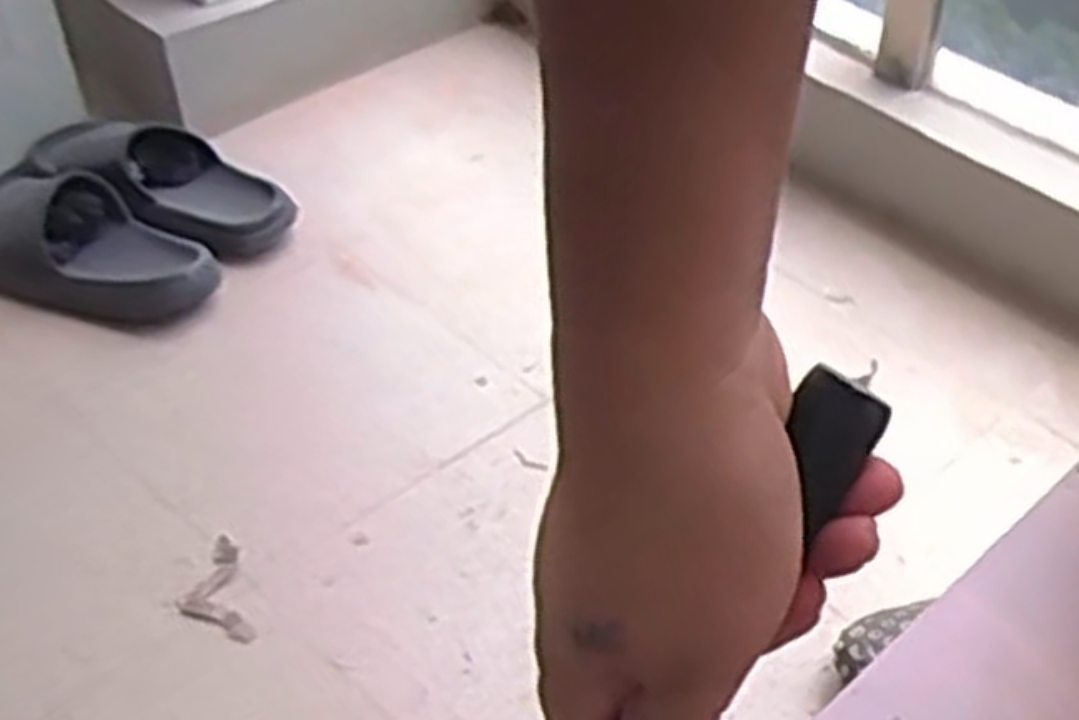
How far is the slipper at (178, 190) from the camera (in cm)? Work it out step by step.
Edge pixels: (60, 128), (286, 238)
True size across the line of sight ~ 24.4 cm
Size in pixels = sqrt((286 - 60)**2 + (238 - 128)**2) = 251 px
Focal length ~ 1270 px
Depth = focal length * true size / size in pixels = 1270 * 24.4 / 251 = 123.5 cm
